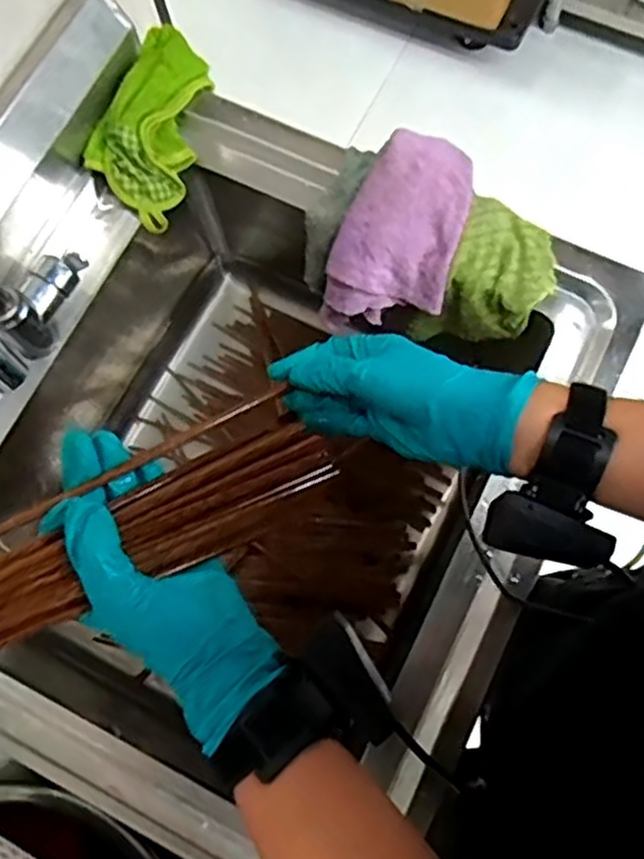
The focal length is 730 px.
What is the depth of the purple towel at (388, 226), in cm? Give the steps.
Edges: (426, 134), (371, 325)
True size: about 19.9 cm
Apparent size = sqrt((426 - 371)^2 + (325 - 134)^2) = 199 px
Depth = focal length * true size / apparent size = 730 * 19.9 / 199 = 73.0 cm
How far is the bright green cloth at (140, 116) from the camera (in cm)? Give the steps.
Edges: (199, 56), (120, 201)
True size: about 16.6 cm
Apparent size = sqrt((199 - 120)^2 + (201 - 56)^2) = 165 px
Depth = focal length * true size / apparent size = 730 * 16.6 / 165 = 73.4 cm
